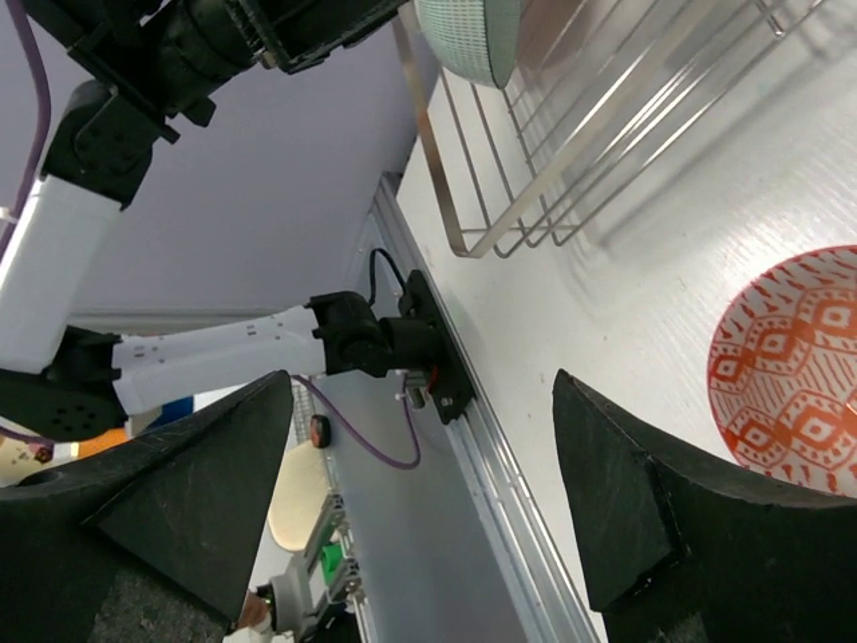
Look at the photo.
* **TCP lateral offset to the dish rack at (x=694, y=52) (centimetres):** 16.7 to the right
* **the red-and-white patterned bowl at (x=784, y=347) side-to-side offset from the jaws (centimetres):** 17.3 to the right
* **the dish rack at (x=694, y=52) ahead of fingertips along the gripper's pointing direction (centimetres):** 26.6
